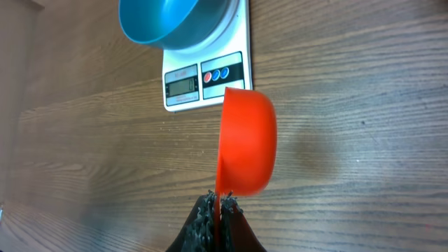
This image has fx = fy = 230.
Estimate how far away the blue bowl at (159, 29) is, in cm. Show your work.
Actual size ≈ 13.6 cm
Opposite edges: (120, 24), (217, 24)
Size in the image = 217 - 120 = 97 px
Distance = focal length * actual size / size in the image = 230 * 13.6 / 97 = 32.2 cm
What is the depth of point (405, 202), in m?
0.20
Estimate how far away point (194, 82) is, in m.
0.34
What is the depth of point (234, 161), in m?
0.10
